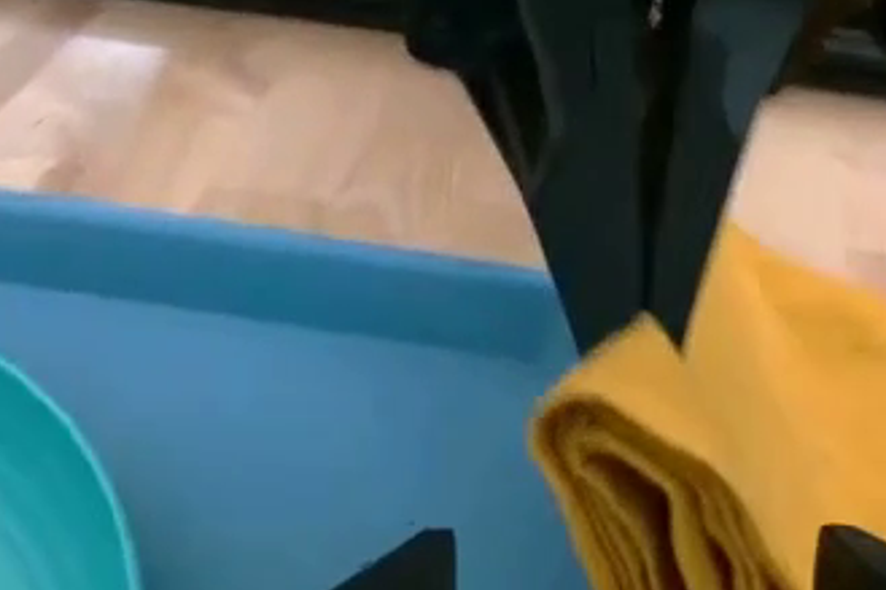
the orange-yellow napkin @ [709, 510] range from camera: 102 mm.
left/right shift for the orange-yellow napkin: Right: 8 mm.
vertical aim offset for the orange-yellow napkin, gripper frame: Up: 9 mm.
